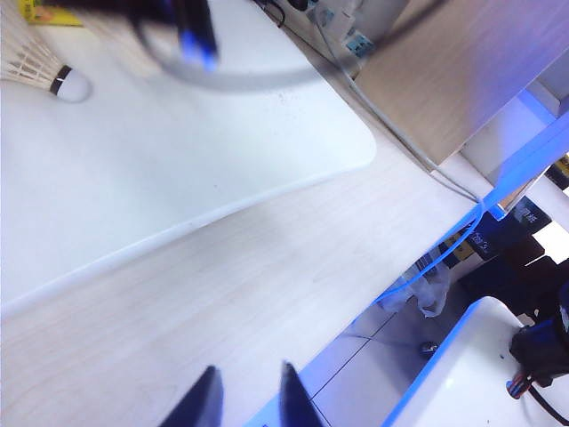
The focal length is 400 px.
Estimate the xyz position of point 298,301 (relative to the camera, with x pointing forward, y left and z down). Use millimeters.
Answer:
(411, -6, 88)

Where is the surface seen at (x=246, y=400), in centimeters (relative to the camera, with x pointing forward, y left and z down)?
(33.7, 3.8, 15.5)

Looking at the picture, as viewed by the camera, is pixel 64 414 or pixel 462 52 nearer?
pixel 64 414

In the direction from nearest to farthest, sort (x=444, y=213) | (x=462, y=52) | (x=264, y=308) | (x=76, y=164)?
(x=76, y=164), (x=264, y=308), (x=462, y=52), (x=444, y=213)

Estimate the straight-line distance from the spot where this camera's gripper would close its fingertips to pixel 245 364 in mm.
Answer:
276

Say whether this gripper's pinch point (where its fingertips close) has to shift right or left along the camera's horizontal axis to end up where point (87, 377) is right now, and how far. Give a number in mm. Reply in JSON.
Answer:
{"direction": "left", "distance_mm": 140}

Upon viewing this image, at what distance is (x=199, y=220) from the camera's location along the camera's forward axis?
345mm

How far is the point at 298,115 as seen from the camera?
0.484 m

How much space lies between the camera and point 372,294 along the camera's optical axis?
1.509 ft

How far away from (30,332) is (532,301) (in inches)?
64.66

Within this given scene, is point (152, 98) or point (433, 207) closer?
point (152, 98)

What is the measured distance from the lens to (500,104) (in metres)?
0.546

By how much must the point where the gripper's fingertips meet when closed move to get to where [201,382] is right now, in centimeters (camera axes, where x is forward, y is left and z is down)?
(-0.8, 1.0, -0.2)

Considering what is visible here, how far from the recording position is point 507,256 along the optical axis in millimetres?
1507

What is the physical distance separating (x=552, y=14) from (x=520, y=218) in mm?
1006

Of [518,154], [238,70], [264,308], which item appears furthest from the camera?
[518,154]

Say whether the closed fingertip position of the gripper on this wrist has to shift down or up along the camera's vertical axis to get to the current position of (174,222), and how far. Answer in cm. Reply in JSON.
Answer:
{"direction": "up", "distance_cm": 3.1}

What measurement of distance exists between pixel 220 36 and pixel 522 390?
0.538 meters

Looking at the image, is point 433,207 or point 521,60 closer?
point 521,60

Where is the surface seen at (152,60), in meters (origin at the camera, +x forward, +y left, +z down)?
(0.425, 0.146, -0.162)

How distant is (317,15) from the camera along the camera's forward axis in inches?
26.70

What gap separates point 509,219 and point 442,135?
0.897 meters

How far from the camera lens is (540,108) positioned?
614 millimetres

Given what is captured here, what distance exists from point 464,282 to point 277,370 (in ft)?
4.863

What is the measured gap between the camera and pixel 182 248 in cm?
38.5

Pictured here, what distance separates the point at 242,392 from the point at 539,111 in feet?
1.927

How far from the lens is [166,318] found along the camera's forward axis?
1.127 ft
